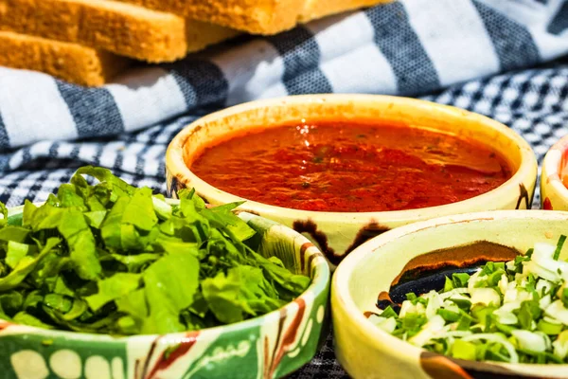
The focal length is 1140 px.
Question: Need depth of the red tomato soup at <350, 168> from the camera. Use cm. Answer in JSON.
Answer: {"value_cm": 41}

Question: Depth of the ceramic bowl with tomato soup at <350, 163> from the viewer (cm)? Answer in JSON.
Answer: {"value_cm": 41}

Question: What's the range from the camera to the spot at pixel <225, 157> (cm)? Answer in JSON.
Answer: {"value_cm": 42}

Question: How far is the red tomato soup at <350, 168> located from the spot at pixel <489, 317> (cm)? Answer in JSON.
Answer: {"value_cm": 11}

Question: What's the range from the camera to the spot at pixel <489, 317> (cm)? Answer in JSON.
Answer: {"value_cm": 32}

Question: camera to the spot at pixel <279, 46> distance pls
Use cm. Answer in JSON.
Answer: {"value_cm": 55}

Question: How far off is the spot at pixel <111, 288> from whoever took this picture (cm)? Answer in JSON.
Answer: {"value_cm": 31}

